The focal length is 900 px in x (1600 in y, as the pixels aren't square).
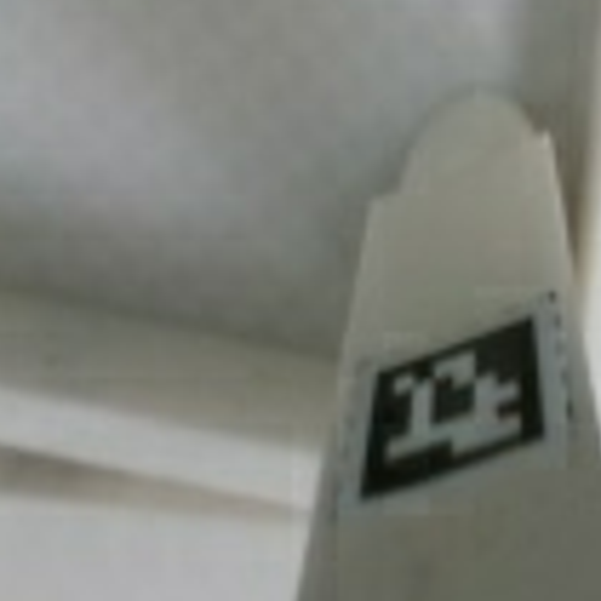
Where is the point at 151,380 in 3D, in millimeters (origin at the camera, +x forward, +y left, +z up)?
(179, 28, -9)

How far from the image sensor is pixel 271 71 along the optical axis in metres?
0.180

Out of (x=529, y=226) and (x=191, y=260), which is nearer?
(x=529, y=226)

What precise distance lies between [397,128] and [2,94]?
0.078 metres

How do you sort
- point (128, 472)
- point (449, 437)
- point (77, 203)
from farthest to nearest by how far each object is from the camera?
point (77, 203)
point (128, 472)
point (449, 437)

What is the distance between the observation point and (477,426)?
0.306ft

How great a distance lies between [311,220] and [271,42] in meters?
0.021

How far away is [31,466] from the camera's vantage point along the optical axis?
175mm

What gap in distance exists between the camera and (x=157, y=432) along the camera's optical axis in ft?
0.553

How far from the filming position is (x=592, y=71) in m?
0.167

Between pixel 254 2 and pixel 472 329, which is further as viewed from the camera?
pixel 254 2

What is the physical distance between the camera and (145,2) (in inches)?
7.15

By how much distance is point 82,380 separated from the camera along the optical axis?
178 mm

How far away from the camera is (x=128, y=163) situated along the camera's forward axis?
7.42 inches

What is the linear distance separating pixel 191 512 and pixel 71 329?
3.9cm

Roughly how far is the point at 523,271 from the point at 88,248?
105 mm

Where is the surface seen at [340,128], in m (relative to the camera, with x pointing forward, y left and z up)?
(0.179, -0.008, 0.019)

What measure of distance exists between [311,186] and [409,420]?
88 millimetres

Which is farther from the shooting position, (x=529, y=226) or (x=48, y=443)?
(x=48, y=443)

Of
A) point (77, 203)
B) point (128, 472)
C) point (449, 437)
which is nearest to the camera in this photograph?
point (449, 437)

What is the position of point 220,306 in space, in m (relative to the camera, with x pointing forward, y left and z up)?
(0.191, 0.016, -0.001)

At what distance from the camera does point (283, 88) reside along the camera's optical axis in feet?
0.590
